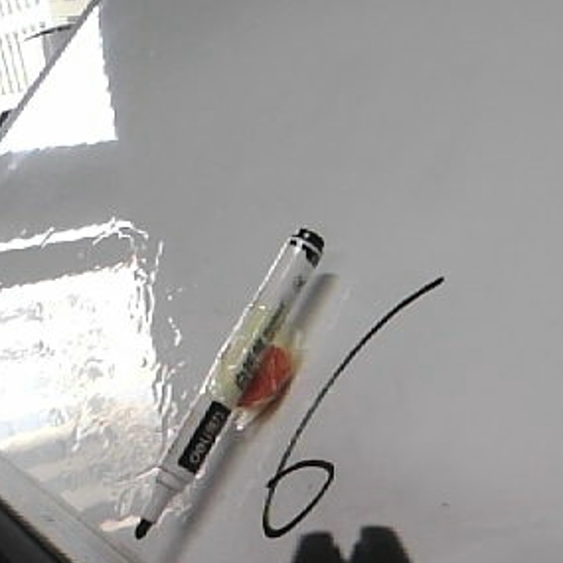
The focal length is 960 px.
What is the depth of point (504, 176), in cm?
36.5
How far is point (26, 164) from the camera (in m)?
0.821
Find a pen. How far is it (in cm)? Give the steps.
Pixel: (241, 354)
Edges: (140, 538), (310, 231)
Size in pixels = sqrt((310 - 140)**2 + (538 - 231)**2) = 351 px
True size ~ 14.3 cm
Depth = focal length * true size / size in pixels = 960 * 14.3 / 351 = 39.1 cm
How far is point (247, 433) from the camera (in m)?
0.387
